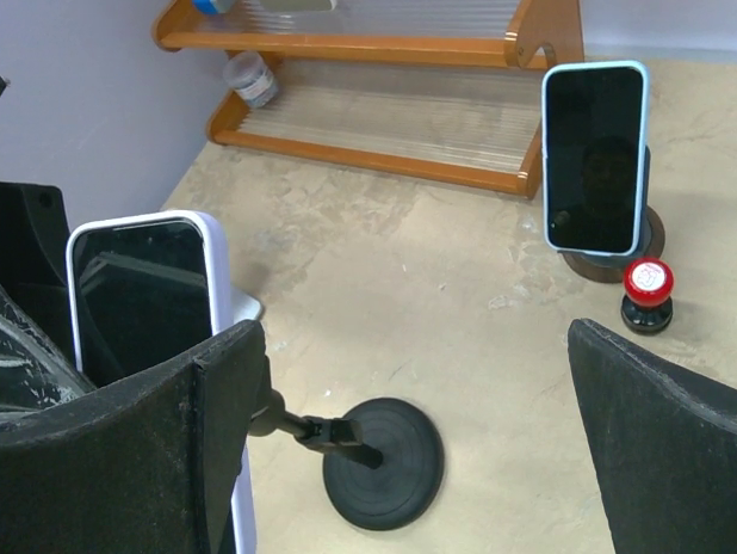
From the fingertips, how far forward (along the gripper axis) is the phone at [595, 93]?
Answer:
25.5 cm
How far apart sideways are the gripper tips and the stand at [381, 445], and in what direction?
Answer:
3.4 cm to the left
So is the red knob left of the fingers, or right of them?
Answer:
right
The phone at [595, 93] — left of the gripper or not? Write 1 for yes and 0 for no.
Answer:
0
